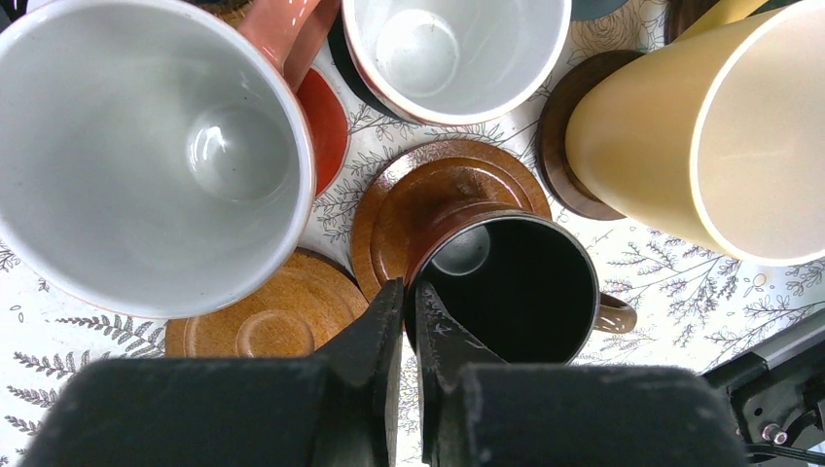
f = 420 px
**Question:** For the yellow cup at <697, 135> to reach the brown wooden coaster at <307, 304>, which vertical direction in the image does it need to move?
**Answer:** down

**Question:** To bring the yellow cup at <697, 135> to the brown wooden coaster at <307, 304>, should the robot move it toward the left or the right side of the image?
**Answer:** left

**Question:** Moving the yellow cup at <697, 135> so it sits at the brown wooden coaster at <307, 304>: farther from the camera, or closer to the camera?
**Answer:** farther

